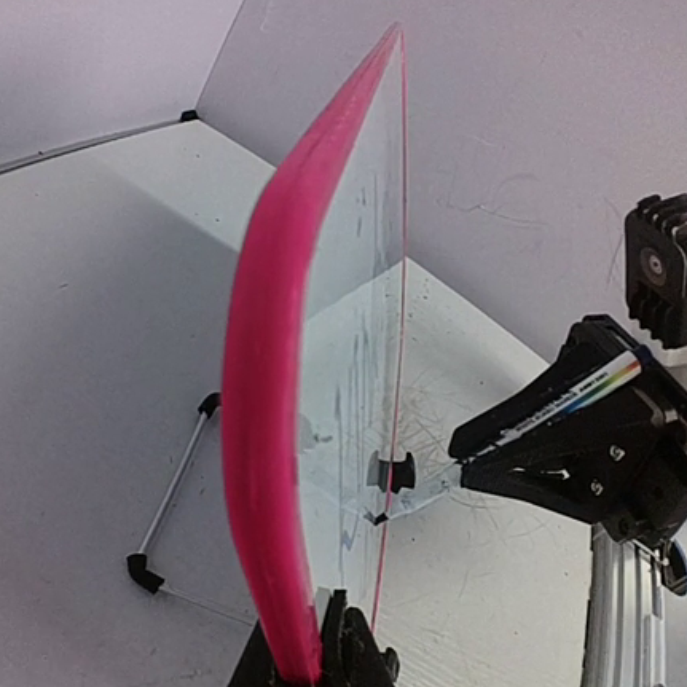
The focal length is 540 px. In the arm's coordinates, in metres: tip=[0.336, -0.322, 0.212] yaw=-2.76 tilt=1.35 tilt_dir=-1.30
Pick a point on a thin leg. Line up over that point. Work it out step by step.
Thin leg: pixel (172, 490)
Spot straight below the gripper: below the image
Error right in the image ≈ -0.006 m
Error up in the image ≈ 0.159 m
Image right, in the arm's axes = (cos(yaw), sin(yaw)) = (cos(-2.76), sin(-2.76)) = (-0.928, -0.372)
Image up, in the arm's axes = (-sin(yaw), cos(yaw)) = (0.372, -0.928)
Move = error right × image right + error up × image up = -0.006 × (-0.928, -0.372) + 0.159 × (0.372, -0.928) = (0.065, -0.145) m
Target = tip + move = (0.336, -0.322) + (0.065, -0.145) = (0.401, -0.467) m
Length of the move = √(0.065² + (-0.145)²) = 0.159 m
Lined up before the move (within 0.02 m)? 0.159 ≥ 0.02, so no
